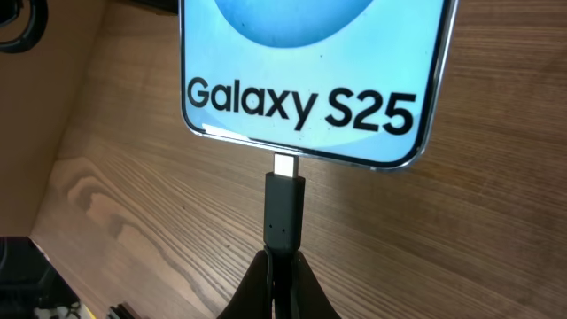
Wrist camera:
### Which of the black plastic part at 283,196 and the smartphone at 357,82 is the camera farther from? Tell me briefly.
Probably the black plastic part.

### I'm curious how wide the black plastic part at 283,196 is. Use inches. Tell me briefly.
0.5 in, roughly.

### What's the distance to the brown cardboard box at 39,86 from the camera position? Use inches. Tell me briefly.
24.4 in.

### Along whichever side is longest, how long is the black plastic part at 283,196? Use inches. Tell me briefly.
Roughly 1.0 in at its longest.

